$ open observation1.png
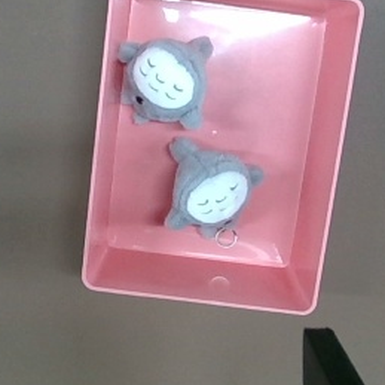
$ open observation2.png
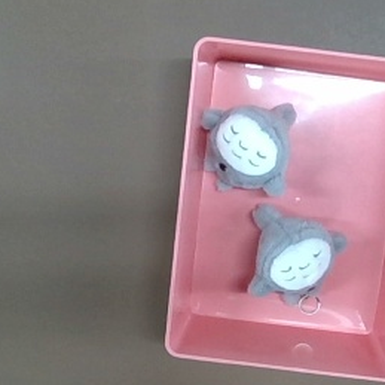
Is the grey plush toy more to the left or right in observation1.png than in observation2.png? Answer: left
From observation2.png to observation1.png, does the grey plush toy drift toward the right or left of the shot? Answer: left
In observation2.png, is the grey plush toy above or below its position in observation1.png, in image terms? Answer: below
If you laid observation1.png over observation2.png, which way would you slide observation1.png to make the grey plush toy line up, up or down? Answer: down
